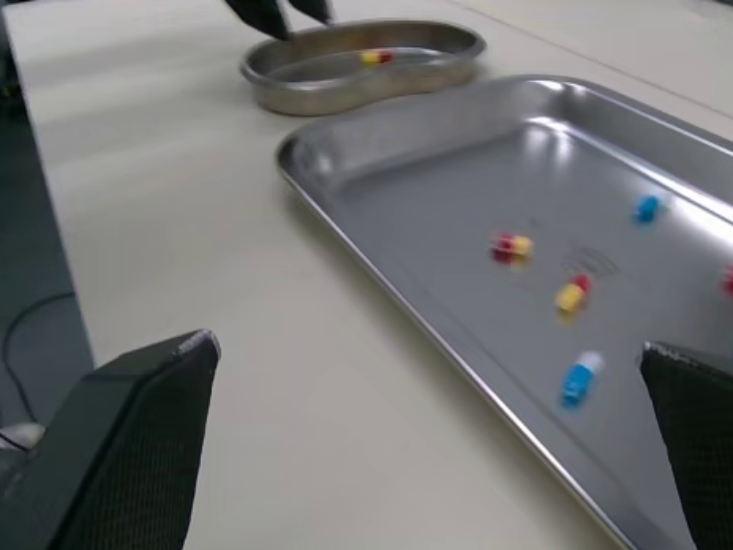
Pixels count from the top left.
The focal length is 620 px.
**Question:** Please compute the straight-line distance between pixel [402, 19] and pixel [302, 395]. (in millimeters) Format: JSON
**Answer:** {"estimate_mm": 380}

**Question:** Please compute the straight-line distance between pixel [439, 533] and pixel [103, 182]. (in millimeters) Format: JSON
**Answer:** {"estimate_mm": 285}

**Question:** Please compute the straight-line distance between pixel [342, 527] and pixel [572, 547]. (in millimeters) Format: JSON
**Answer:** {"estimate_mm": 66}

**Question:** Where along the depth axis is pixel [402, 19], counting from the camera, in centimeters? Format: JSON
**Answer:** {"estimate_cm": 50.5}

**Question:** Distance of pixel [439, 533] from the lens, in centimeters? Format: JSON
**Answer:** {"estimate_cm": 17.3}

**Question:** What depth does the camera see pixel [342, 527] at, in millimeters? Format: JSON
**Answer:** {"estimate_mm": 177}

